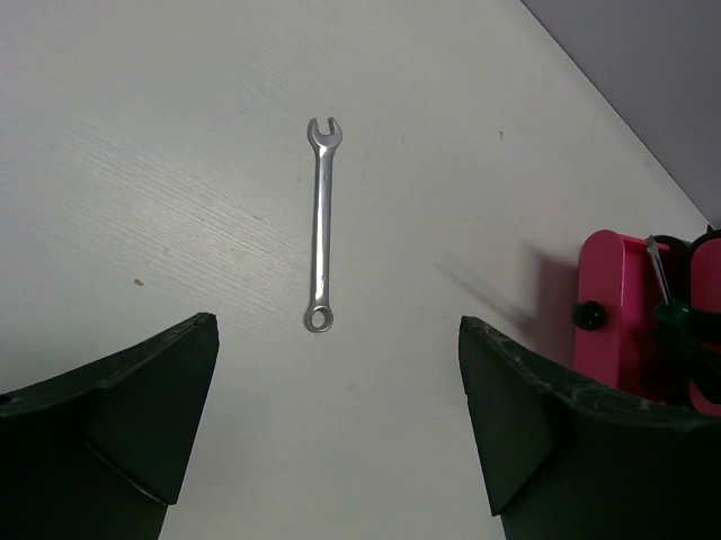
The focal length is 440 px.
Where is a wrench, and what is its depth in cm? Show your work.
Position in the image: (323, 145)
Opposite edges: (321, 331), (324, 135)
Size in the image = √((324 - 321)² + (331 - 135)²) = 196 px
Actual size ≈ 17.2 cm
Distance = focal length × actual size / size in the image = 440 × 17.2 / 196 = 38.6 cm
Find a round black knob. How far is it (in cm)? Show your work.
Position in the image: (589, 314)
Opposite edges: (589, 300), (589, 330)
Size in the image = 330 - 300 = 30 px
Actual size ≈ 2.9 cm
Distance = focal length × actual size / size in the image = 440 × 2.9 / 30 = 42.5 cm
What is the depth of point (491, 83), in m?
0.50
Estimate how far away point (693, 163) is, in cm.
64.8
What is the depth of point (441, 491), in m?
0.44
